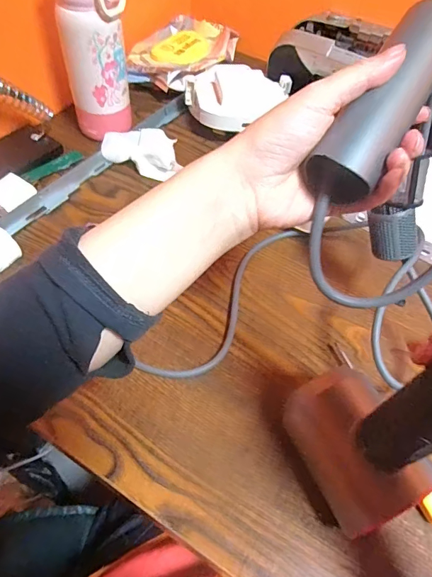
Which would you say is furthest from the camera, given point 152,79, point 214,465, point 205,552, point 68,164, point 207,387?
point 152,79

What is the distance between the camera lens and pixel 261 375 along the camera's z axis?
0.386 metres

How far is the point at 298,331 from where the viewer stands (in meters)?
0.415

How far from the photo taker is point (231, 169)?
0.220 meters

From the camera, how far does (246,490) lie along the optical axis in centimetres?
32.6

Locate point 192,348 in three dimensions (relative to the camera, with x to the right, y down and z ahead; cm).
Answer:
(-2.3, 5.7, 39.6)

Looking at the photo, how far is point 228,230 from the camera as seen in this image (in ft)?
0.755

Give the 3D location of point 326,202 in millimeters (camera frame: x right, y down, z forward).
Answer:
(63, -49, 234)

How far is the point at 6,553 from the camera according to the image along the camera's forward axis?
0.473m

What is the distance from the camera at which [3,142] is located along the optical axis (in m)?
0.525

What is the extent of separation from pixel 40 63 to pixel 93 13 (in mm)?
135

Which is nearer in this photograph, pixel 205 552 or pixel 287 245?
pixel 205 552

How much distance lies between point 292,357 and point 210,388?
0.085 metres

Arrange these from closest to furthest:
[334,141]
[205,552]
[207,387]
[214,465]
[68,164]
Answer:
[334,141] → [205,552] → [214,465] → [207,387] → [68,164]

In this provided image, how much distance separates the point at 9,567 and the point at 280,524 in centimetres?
34.7

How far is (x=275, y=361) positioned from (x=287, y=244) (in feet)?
0.491

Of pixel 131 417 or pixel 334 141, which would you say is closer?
pixel 334 141

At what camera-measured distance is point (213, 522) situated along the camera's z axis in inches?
12.26

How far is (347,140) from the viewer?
214 mm

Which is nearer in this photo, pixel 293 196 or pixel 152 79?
pixel 293 196

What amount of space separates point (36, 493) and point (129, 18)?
0.820m

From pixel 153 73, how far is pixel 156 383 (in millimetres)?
451

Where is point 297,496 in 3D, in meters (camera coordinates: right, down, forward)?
(0.065, 0.164, 0.327)
